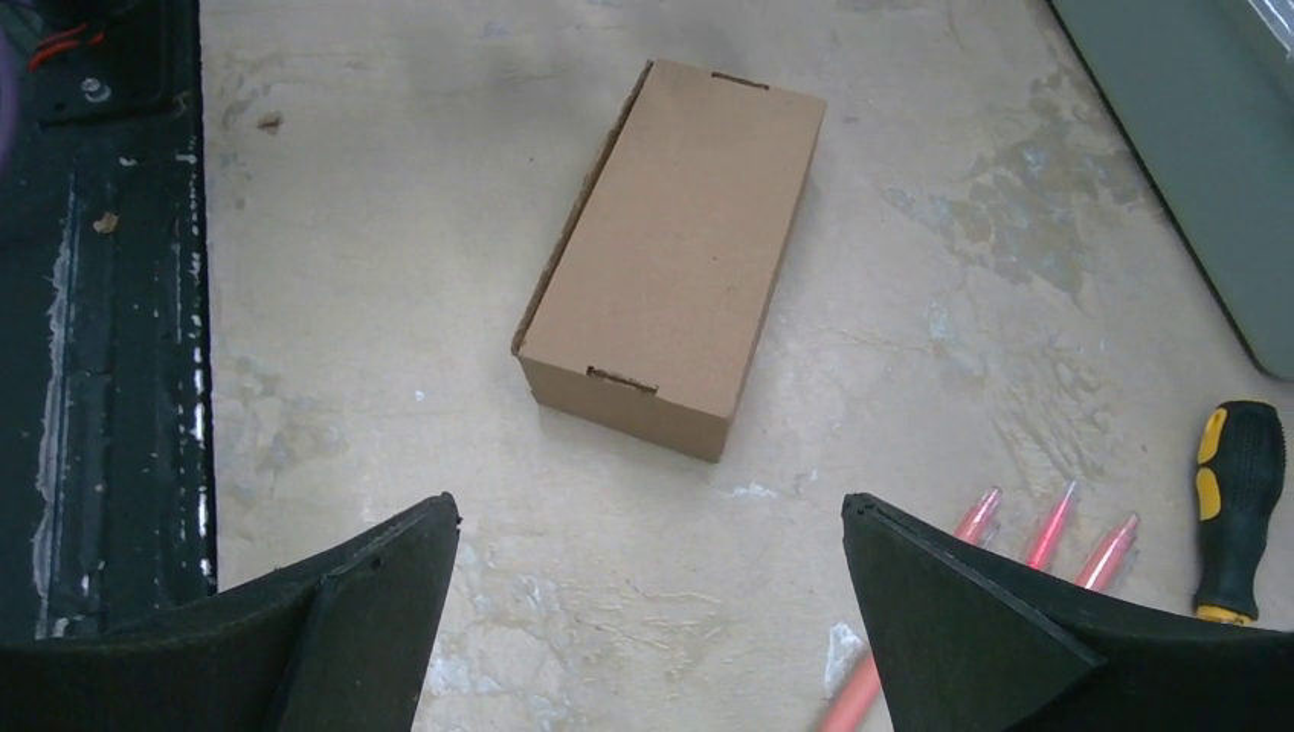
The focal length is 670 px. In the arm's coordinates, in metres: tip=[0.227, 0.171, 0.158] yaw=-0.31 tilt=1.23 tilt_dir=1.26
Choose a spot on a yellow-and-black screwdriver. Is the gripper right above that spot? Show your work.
Yellow-and-black screwdriver: at (1242, 443)
Spot straight below the gripper: (647, 577)
Error right in the picture ≈ 0.258 m
Error up in the picture ≈ 0.052 m
Picture right, in the arm's axes = (cos(yaw), sin(yaw)) = (cos(-0.31), sin(-0.31)) = (0.952, -0.305)
Picture up, in the arm's axes = (-sin(yaw), cos(yaw)) = (0.305, 0.952)
Move = error right · picture right + error up · picture up = 0.258 · (0.952, -0.305) + 0.052 · (0.305, 0.952) = (0.261, -0.029) m
Target = tip + move = (0.227, 0.171) + (0.261, -0.029) = (0.488, 0.142) m
Length of the move = √(0.261² + (-0.029)²) = 0.263 m
Lined up (within 0.02 m)? 0.263 ≥ 0.02, so no
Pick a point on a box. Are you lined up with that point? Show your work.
Box: at (635, 339)
Spot straight below the gripper: (647, 577)
Error right in the picture ≈ -0.006 m
Error up in the picture ≈ 0.088 m
Picture right, in the arm's axes = (cos(yaw), sin(yaw)) = (cos(-0.31), sin(-0.31)) = (0.952, -0.305)
Picture up, in the arm's axes = (-sin(yaw), cos(yaw)) = (0.305, 0.952)
Move = error right · picture right + error up · picture up = -0.006 · (0.952, -0.305) + 0.088 · (0.305, 0.952) = (0.021, 0.086) m
Target = tip + move = (0.227, 0.171) + (0.021, 0.086) = (0.248, 0.257) m
Length of the move = √(0.021² + 0.086²) = 0.089 m
Lined up (within 0.02 m)? 0.089 ≥ 0.02, so no
